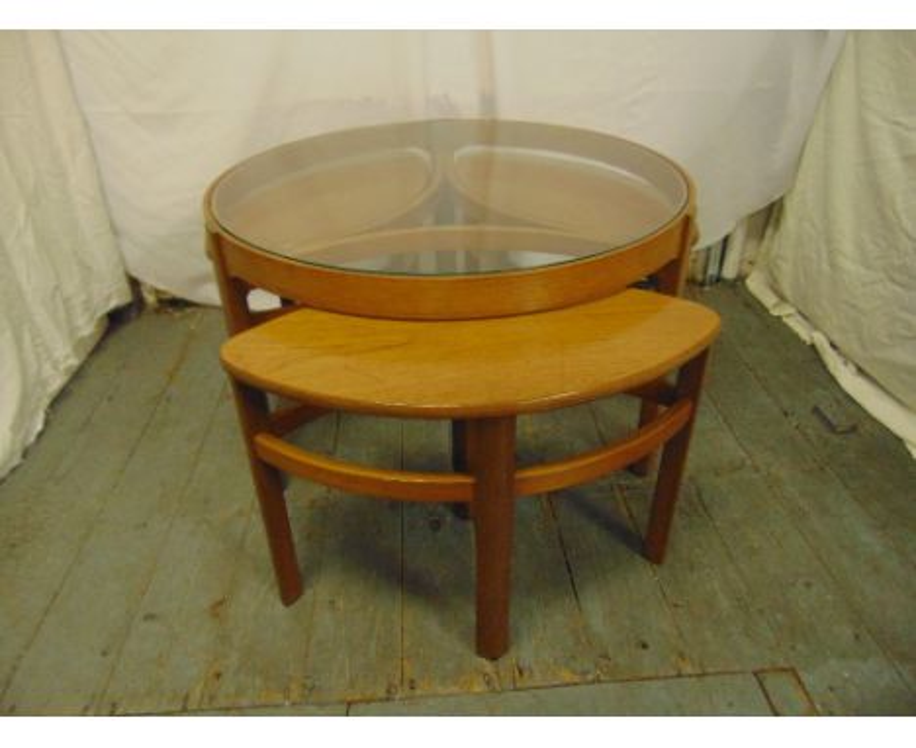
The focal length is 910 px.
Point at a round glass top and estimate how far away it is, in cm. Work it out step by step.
Pixel: (449, 198)
Edges: (210, 202), (687, 190)
Span in pixels = √((687 - 210)² + (202 - 190)²) = 477 px
Real span ≈ 79.0 cm
Depth = focal length × real span / span in pixels = 910 × 79.0 / 477 = 150.7 cm
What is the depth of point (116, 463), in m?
1.740
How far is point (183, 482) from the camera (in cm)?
168.6
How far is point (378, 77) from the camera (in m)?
1.938
